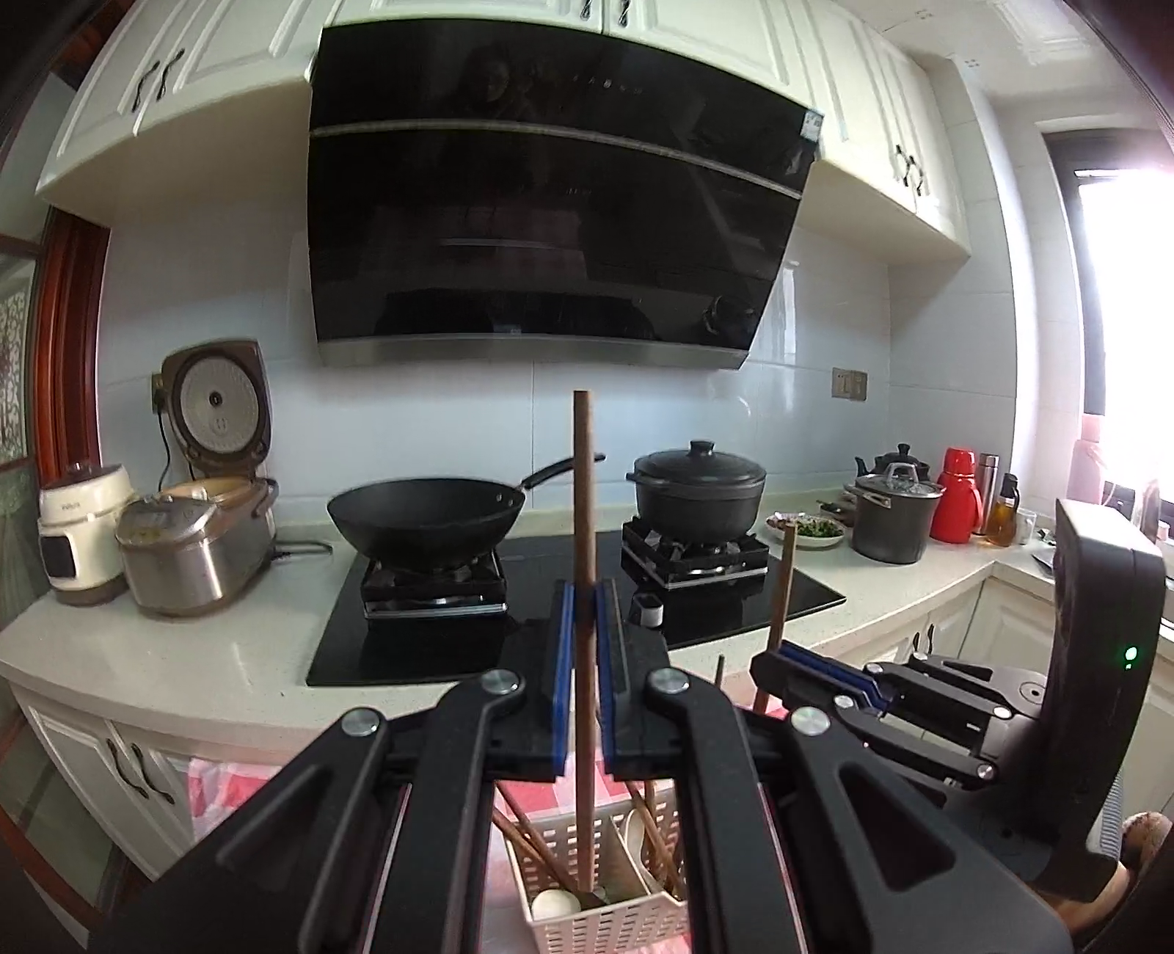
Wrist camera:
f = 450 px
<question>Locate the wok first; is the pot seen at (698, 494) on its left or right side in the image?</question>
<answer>Right.</answer>
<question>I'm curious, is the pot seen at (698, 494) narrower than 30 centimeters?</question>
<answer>Yes.</answer>
